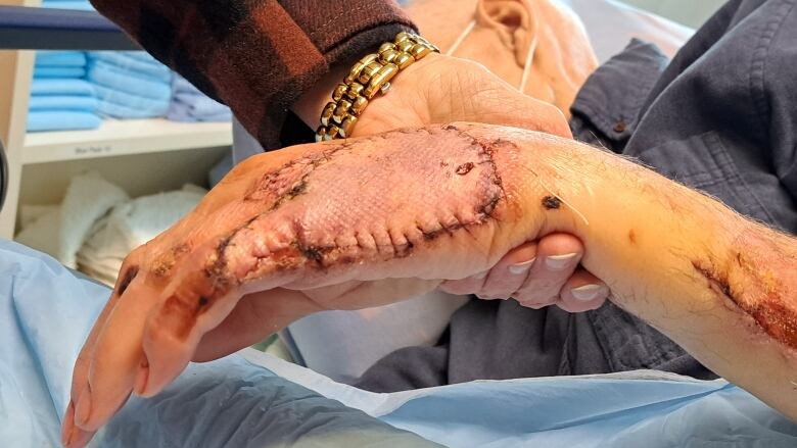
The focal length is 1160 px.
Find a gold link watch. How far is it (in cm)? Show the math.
Position in the image: (369, 83)
Opposite edges: (316, 136), (417, 35)
Apparent size = √((417 − 316)² + (136 − 35)²) = 143 px
Actual size ≈ 6.0 cm
Depth = focal length × actual size / apparent size = 1160 × 6.0 / 143 = 48.7 cm
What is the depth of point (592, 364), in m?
0.525
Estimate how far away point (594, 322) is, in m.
0.528
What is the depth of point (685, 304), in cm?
40.7
